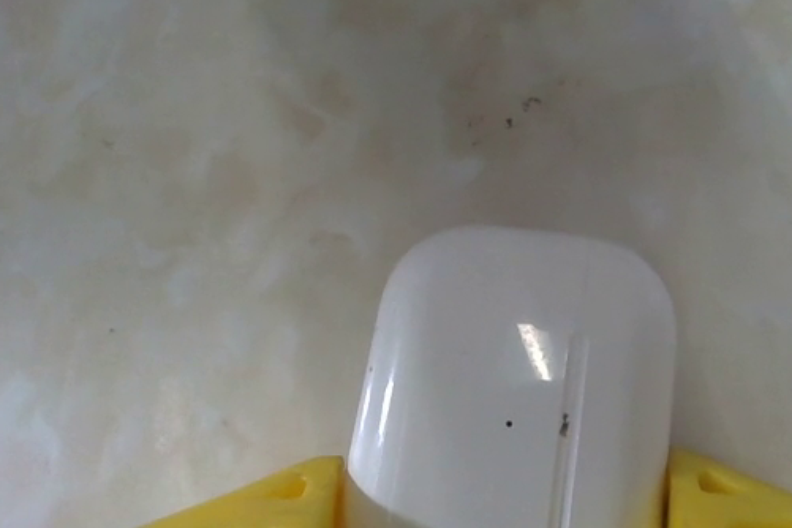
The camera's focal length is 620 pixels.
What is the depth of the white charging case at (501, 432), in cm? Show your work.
Physical size ~ 4.1 cm
Endpoints: (358, 421), (667, 446)
Size in the image = sqrt((667 - 358)**2 + (446 - 421)**2) = 310 px
Distance from the camera = focal length * physical size / size in the image = 620 * 4.1 / 310 = 8.2 cm
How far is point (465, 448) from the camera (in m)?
0.08
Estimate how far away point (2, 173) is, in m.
0.12
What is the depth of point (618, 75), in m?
0.12
